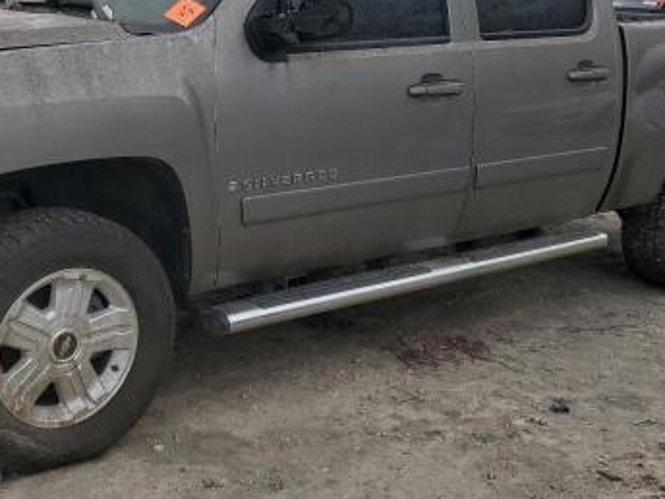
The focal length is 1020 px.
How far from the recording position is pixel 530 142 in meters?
4.57

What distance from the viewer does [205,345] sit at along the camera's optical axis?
4.59 meters

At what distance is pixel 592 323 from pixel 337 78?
2.16m

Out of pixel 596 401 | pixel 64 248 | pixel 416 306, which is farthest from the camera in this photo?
pixel 416 306

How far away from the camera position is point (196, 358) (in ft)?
14.5

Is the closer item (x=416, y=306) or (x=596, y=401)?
(x=596, y=401)

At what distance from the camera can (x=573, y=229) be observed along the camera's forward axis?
5.36 metres

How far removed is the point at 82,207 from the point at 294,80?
89 centimetres

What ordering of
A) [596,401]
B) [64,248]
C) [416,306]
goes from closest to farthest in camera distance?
1. [64,248]
2. [596,401]
3. [416,306]

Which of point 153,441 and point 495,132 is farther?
point 495,132

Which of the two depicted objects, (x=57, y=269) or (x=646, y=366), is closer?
(x=57, y=269)

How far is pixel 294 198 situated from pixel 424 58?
0.81 meters

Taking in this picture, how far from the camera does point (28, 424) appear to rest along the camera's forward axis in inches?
127

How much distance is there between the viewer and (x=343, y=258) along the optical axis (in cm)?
408

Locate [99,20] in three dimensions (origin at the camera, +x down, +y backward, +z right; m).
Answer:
(-0.83, -3.62, -0.84)

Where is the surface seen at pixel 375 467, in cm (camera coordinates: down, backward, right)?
(74, -358, 14)

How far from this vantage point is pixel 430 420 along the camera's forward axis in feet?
13.0

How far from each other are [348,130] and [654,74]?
200 centimetres

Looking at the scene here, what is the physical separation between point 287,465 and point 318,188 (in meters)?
1.01

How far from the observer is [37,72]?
121 inches

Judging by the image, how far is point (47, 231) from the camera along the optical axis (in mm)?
3126

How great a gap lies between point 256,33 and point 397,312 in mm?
2027

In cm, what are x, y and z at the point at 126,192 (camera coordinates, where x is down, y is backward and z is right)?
(-20, -356, -73)
